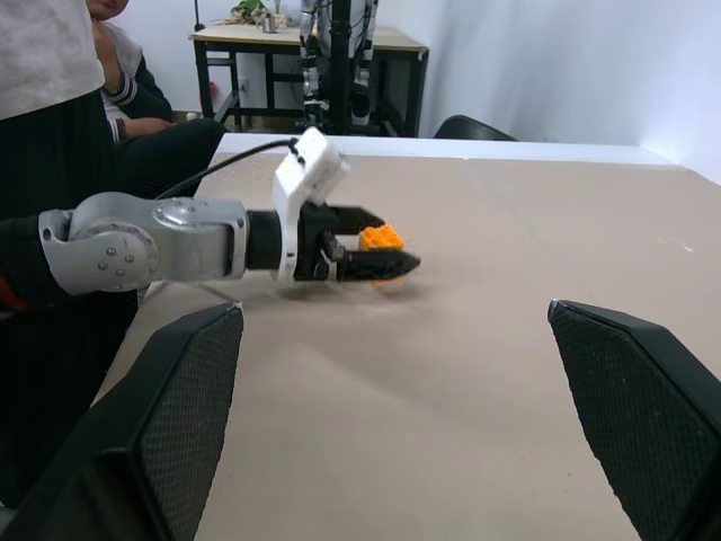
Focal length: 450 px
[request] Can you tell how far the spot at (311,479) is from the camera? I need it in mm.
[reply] 227 millimetres.
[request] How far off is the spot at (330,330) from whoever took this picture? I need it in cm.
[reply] 32.5 centimetres.
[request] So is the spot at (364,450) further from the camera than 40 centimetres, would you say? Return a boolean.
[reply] False
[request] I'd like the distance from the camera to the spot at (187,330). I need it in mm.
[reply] 77 millimetres.
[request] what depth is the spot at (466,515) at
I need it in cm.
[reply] 21.3 centimetres.
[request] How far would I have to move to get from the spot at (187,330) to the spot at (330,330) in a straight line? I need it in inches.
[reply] 9.9 inches.
